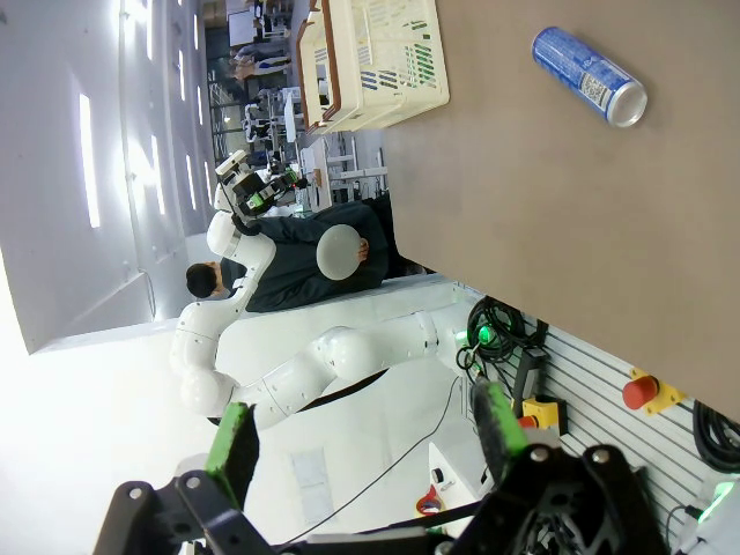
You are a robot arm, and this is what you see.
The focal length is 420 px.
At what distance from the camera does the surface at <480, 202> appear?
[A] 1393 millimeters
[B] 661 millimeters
[B]
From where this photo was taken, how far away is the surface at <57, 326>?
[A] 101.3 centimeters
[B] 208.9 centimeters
[B]
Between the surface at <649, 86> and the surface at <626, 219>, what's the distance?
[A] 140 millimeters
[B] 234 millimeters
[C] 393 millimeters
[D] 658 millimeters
[A]
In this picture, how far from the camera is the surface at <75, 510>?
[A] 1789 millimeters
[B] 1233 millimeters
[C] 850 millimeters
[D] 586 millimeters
[A]
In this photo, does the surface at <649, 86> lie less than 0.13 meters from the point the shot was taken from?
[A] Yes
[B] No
[B]
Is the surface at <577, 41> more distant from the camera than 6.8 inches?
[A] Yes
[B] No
[A]
